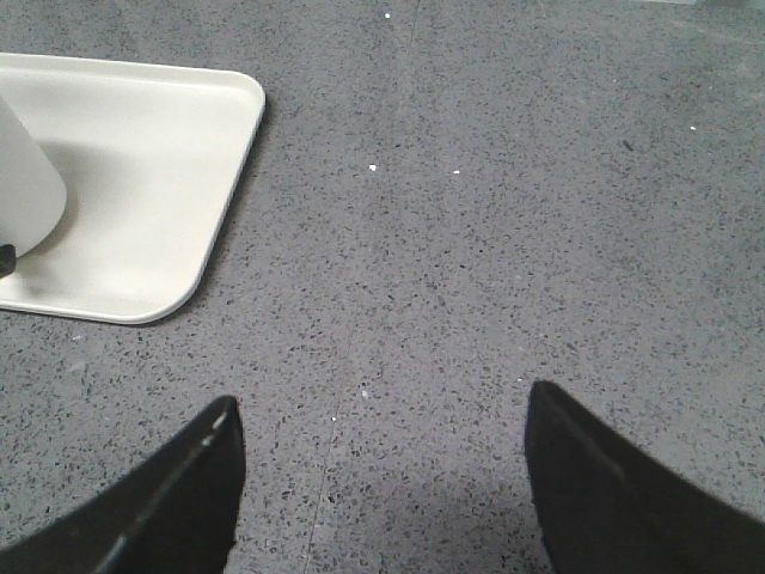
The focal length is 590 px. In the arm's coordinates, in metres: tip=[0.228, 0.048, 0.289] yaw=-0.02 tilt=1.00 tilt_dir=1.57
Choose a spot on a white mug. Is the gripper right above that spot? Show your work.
White mug: pixel (32, 190)
Going straight down, the gripper lands: below the image
Offset right in the image ≈ -0.208 m
Offset up in the image ≈ 0.200 m
Image right, in the arm's axes = (cos(yaw), sin(yaw)) = (cos(-0.02), sin(-0.02)) = (1.000, -0.020)
Image up, in the arm's axes = (-sin(yaw), cos(yaw)) = (0.020, 1.000)
Move = offset right * image right + offset up * image up = -0.208 * (1.000, -0.020) + 0.200 * (0.020, 1.000) = (-0.204, 0.204) m
Target = tip + move = (0.228, 0.048) + (-0.204, 0.204) = (0.024, 0.252) m
Distance to move = sqrt((-0.204)^2 + 0.204^2) = 0.288 m
Lined up (within 0.02 m)? 0.288 >= 0.02, so no
